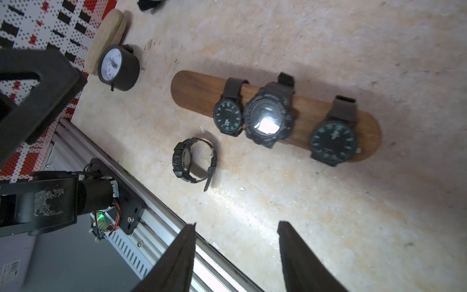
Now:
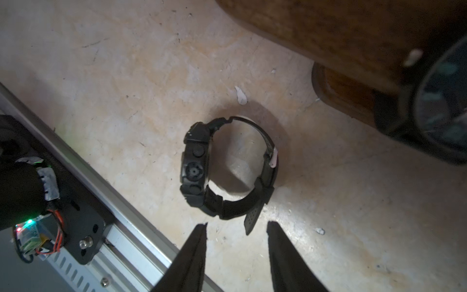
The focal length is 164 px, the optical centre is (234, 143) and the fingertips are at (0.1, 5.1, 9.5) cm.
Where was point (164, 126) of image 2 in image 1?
[170, 150]
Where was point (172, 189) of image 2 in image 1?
[174, 182]
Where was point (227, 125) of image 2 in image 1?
[196, 143]
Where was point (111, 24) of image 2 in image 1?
[147, 108]
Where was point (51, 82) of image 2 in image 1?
[118, 138]
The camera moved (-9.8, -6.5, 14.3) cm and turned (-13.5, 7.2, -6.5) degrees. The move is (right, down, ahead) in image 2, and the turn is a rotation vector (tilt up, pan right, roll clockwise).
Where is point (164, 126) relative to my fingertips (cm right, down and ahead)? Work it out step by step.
In image 1: (170, 150)
Lens distortion: small, but non-square pixels can throw off triangulation
Depth by eye ≈ 16.4 cm
Right of the camera = (x - centre x) × depth / focal length = (164 - 234) × 16.4 / 164 = -7.0 cm
Down from the camera = (y - centre y) × depth / focal length = (126 - 143) × 16.4 / 164 = -1.7 cm
From the fingertips = (right, down, depth) - fingertips = (-7.0, -1.7, 16.4) - (0.1, 5.1, 9.5) = (-7.1, -6.8, 6.9) cm
If I closed now, would that point be between the fingertips? no
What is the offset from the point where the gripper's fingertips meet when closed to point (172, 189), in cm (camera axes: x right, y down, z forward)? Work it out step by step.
In image 1: (174, 182)
Lens distortion: small
With the camera's turn undone = (174, 182) rotated by (13.5, -7.2, 6.5) degrees = (149, 135)
Parallax in y = 135 - 189 = -54 px
Pixels from centre = 135 - 143 = -8 px
Depth = (focal length × move down - pixels from centre × move ahead) / parallax = (164 × (-6.5) - (-8) × 14.3) / (-54) = (-1066 - (-114.4)) / (-54) = -951.6 / (-54) = 17.6 cm
Right of the camera ≈ -6.8 cm
Down from the camera ≈ 4.6 cm
From the fingertips = (right, down, depth) - fingertips = (-6.8, 4.6, 17.6) - (0.1, 5.1, 9.5) = (-6.9, -0.5, 8.1) cm
If I closed now, would that point be between the fingertips? no
